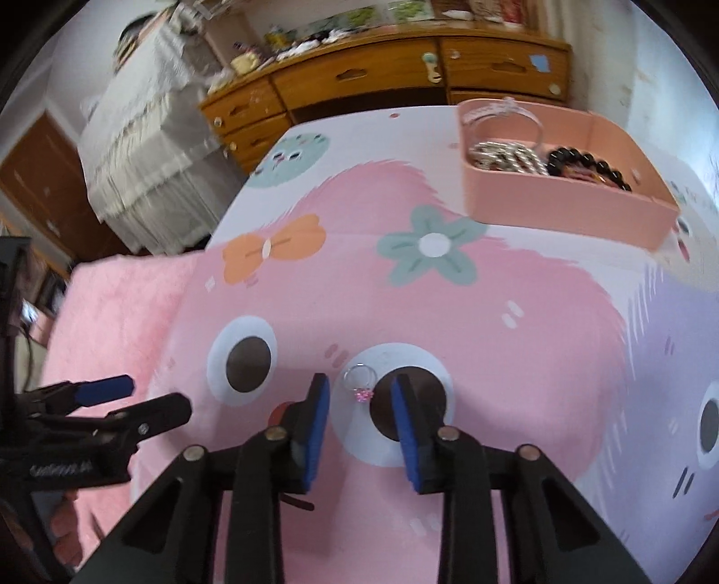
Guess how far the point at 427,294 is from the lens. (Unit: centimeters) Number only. 16.3
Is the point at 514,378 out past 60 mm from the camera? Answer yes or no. yes
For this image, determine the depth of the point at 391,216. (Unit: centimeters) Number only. 20.1
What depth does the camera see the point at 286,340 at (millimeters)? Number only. 179
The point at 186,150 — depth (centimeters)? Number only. 79.8
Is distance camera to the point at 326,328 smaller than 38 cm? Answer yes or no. yes
